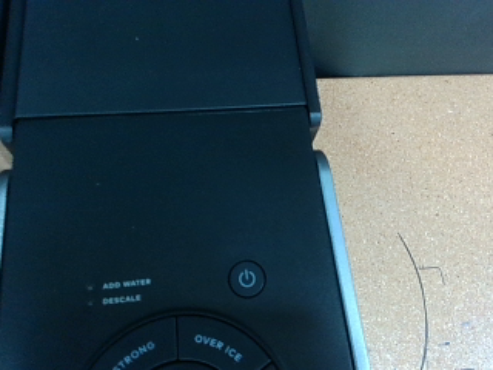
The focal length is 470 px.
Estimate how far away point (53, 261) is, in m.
0.15
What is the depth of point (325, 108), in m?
0.54
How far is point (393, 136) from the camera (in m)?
0.54
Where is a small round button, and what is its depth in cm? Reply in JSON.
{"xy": [247, 276], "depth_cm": 15.6}
